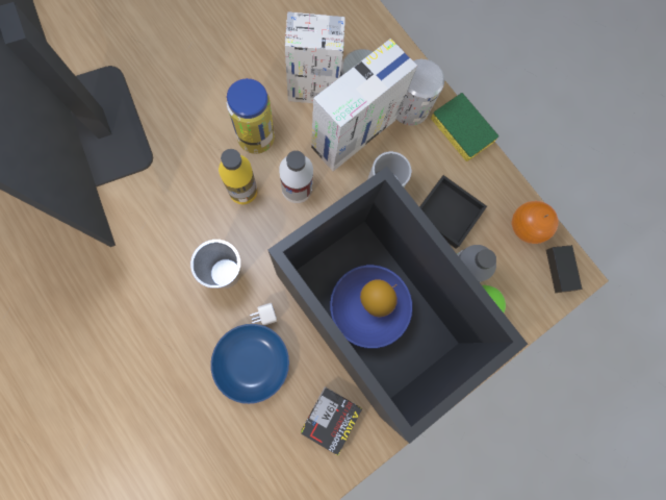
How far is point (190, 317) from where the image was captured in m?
0.798

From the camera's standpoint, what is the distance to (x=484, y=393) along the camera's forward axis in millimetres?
1575

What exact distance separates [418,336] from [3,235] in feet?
2.433

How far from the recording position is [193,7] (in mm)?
920

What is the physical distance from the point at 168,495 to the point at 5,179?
545mm

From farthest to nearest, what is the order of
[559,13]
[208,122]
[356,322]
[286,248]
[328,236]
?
[559,13] → [208,122] → [356,322] → [328,236] → [286,248]

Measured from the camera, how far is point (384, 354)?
31.61 inches

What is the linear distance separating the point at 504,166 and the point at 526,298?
254 mm

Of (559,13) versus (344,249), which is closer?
(344,249)

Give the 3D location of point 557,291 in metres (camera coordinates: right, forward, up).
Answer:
(0.404, 0.839, -0.074)

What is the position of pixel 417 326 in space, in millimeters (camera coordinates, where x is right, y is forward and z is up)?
(149, 816, -134)

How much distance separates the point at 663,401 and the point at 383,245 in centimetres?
140.7

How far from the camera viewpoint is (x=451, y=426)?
1546 mm

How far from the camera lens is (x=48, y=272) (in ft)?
2.617

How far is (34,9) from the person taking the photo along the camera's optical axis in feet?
2.523

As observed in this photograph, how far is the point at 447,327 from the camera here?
0.812 meters

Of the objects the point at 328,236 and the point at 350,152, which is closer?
the point at 328,236

